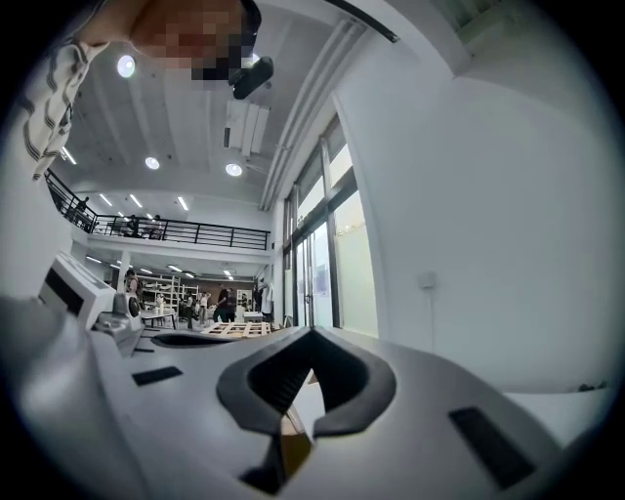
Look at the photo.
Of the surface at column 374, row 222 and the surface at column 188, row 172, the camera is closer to the surface at column 374, row 222.
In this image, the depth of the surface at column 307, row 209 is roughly three hundred twenty-nine centimetres.
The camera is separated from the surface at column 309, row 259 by two hundred seventy-two centimetres.
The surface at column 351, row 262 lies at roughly one hundred seventy-six centimetres from the camera.
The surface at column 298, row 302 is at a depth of three hundred three centimetres.
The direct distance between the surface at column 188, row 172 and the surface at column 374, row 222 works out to seven hundred nineteen centimetres.
